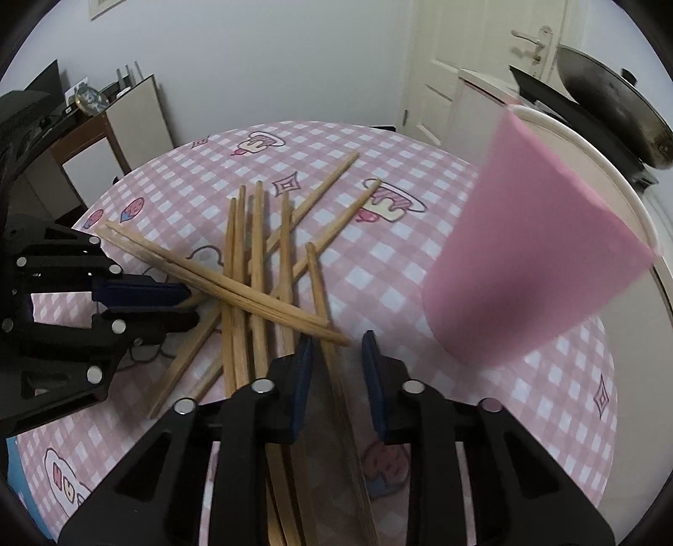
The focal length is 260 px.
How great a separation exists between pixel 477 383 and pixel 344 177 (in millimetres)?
175

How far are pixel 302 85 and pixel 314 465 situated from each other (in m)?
1.541

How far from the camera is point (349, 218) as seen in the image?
0.171m

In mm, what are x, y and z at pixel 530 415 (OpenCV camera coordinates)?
(111, 81, 100)

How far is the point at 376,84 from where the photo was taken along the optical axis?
3.976 feet

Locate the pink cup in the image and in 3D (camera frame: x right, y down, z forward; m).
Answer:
[533,268], at (0.059, -0.002, 0.061)

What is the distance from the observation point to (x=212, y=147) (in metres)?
0.236

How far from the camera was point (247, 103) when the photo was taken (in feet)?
3.743

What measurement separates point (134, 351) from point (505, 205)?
192 millimetres

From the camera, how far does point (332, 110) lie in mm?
1322

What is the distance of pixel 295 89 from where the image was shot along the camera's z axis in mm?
1150

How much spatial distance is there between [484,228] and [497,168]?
0.071 feet

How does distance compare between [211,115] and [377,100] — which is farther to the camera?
[377,100]

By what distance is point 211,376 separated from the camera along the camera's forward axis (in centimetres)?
11.2

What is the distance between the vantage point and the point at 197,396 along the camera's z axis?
10.5 cm

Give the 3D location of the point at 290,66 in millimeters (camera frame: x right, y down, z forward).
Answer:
(-235, -1085, 1027)

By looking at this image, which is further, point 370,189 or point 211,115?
point 211,115
